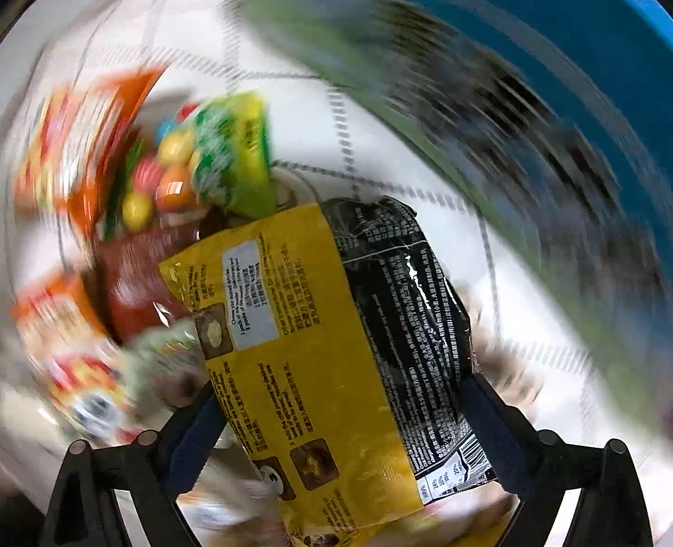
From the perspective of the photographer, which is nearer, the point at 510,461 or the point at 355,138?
the point at 510,461

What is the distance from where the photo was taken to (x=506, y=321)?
0.121 m

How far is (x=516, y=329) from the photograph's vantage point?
4.77 inches

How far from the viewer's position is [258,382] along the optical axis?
8.4 centimetres

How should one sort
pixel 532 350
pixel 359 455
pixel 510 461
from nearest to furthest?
pixel 510 461, pixel 359 455, pixel 532 350

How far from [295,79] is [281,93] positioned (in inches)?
0.62

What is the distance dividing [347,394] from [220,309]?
5.0cm

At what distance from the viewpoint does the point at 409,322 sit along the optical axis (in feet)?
0.297

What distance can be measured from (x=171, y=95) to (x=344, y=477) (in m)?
0.236

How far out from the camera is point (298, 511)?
75 mm

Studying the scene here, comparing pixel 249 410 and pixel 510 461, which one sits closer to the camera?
pixel 510 461

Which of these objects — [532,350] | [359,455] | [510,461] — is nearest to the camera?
[510,461]

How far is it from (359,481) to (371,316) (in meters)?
0.057

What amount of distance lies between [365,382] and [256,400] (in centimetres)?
3.6

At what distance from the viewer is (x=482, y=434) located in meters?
0.073

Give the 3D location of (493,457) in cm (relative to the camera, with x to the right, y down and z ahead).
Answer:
(4.7, 5.5, 6.4)

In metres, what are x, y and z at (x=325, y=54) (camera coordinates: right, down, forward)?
(-0.007, -0.124, 0.127)

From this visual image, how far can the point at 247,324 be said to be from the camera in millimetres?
89

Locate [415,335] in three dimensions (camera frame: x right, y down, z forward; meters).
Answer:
(0.026, 0.020, 0.090)

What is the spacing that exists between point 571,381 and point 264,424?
17.4 centimetres

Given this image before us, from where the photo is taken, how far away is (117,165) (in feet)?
0.446

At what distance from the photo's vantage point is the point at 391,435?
8.1cm
